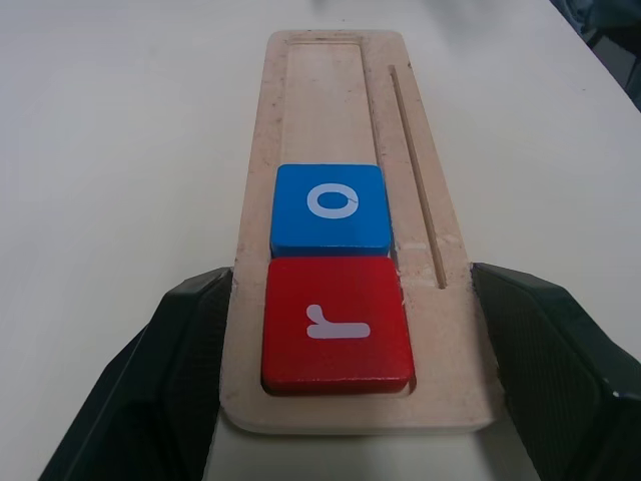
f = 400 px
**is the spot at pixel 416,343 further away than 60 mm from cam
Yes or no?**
Yes

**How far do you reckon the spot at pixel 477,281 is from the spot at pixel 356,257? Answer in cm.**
I get 3.2 cm.

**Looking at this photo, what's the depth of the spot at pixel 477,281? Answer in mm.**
Somewhere near 99 mm.

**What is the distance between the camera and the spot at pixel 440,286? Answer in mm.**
About 98 mm.

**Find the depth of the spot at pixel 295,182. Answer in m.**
That's 0.108 m.

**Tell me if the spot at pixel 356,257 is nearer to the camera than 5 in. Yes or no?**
Yes

